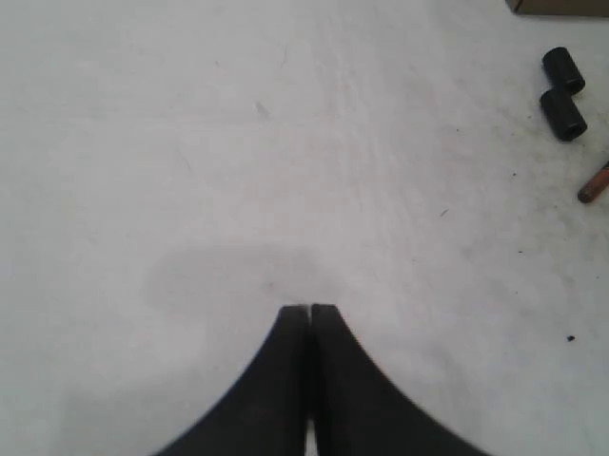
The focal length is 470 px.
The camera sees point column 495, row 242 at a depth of 10.6 inches.
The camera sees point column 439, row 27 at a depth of 14.2 inches.
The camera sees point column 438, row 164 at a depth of 11.4 inches.
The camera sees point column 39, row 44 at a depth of 11.2 inches.
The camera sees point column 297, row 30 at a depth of 13.0 inches.
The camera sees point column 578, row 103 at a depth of 13.6 inches.
